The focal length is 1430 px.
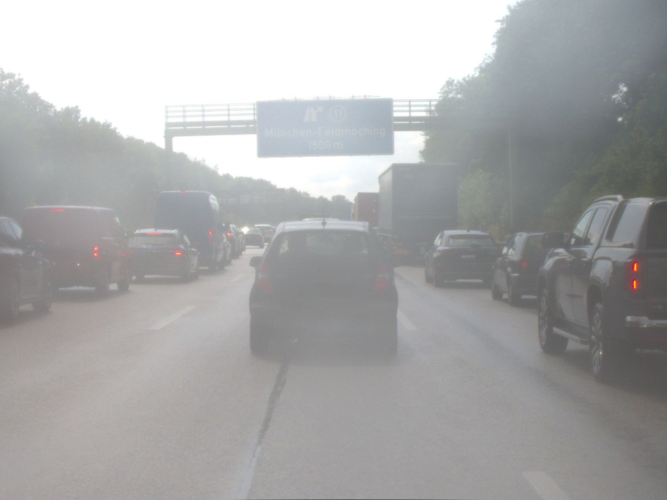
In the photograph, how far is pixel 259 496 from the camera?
25.9 feet

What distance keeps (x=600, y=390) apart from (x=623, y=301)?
3.38 ft

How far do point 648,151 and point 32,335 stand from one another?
55523 millimetres

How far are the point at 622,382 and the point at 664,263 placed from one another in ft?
3.69

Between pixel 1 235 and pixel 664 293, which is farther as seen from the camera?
pixel 1 235

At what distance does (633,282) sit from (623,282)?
89 mm

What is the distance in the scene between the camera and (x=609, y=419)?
11.1 metres

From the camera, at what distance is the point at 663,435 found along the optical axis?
10475 mm

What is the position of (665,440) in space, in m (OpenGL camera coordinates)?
(2.38, -1.36, -10.25)

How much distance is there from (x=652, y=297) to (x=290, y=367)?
4724 mm

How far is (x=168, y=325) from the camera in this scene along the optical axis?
2155cm

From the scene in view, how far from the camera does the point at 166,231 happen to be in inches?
1486

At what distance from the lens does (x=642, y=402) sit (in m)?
12.5

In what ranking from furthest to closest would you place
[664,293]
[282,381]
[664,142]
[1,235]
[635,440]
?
[664,142], [1,235], [282,381], [664,293], [635,440]

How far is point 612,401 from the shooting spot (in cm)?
1270

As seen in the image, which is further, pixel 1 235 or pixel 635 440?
pixel 1 235

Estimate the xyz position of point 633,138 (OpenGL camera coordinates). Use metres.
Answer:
(15.85, 5.87, -75.32)

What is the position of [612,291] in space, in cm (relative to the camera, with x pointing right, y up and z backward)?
(245, -36, -1253)

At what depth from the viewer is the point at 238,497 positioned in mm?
7969

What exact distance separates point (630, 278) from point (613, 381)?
101 centimetres

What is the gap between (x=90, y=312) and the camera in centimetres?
2470

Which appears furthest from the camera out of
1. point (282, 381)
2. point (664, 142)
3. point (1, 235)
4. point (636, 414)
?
point (664, 142)

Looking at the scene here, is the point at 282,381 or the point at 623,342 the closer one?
the point at 623,342
